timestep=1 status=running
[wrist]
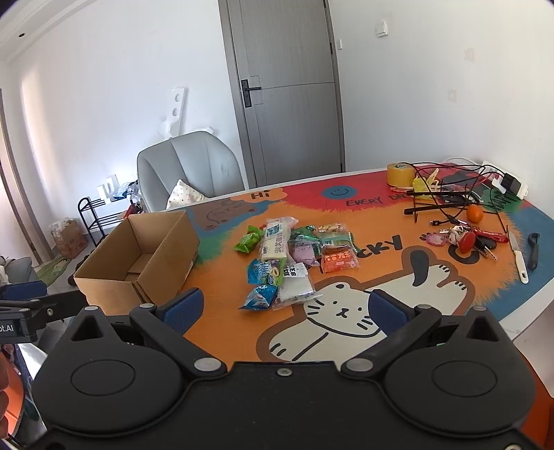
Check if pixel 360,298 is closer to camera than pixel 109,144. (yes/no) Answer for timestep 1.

Yes

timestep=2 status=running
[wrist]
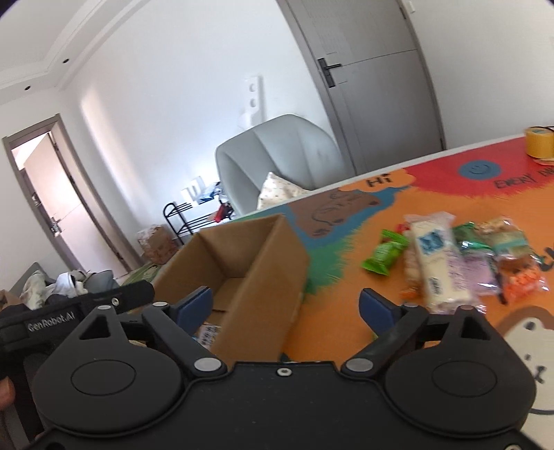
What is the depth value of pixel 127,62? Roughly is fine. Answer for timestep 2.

Maybe 1640 millimetres.

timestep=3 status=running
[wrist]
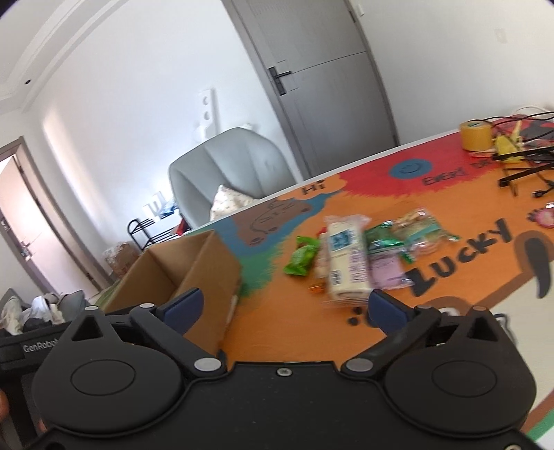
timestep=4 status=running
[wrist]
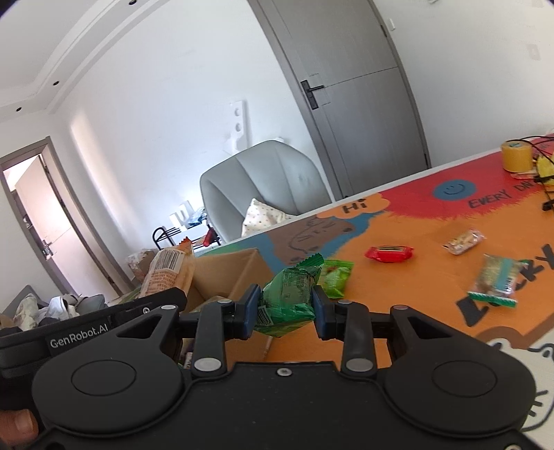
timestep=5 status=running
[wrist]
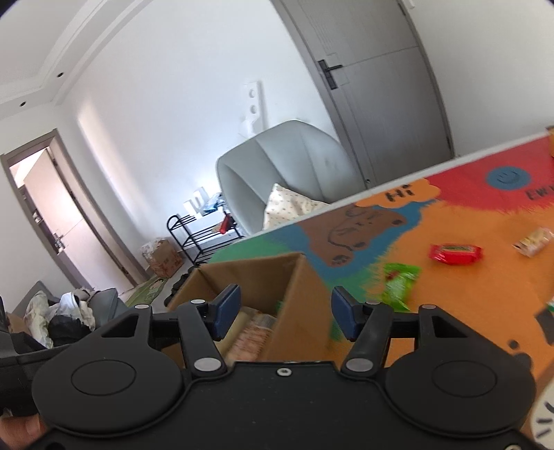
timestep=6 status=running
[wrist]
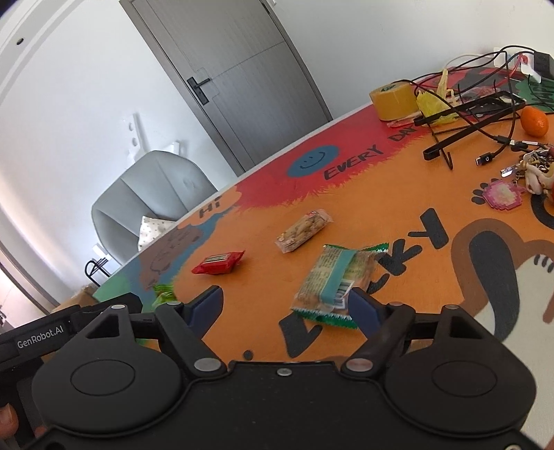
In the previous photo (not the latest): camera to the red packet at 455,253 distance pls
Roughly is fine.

254 millimetres or so.

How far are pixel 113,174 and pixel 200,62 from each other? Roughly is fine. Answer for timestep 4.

About 1383 millimetres apart.

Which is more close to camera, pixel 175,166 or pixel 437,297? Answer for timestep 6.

Pixel 437,297, by the look of it.

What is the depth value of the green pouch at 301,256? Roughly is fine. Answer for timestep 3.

Looks like 349 millimetres.

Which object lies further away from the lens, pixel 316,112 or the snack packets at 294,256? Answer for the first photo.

Pixel 316,112 lies farther out.

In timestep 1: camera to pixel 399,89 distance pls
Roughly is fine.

Roughly 1107 millimetres from the viewpoint.

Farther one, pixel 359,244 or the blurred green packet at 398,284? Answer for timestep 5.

That's pixel 359,244.

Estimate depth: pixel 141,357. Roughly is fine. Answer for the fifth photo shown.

Around 54 millimetres.

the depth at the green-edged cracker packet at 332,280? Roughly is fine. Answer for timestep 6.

About 193 millimetres.

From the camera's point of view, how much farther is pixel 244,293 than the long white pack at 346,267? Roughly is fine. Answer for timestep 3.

105 millimetres, approximately.

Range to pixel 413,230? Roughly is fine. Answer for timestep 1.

Approximately 484 millimetres.

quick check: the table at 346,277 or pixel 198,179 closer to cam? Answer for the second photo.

The table at 346,277 is closer to the camera.

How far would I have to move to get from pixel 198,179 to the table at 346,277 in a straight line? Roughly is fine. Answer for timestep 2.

I get 2063 millimetres.

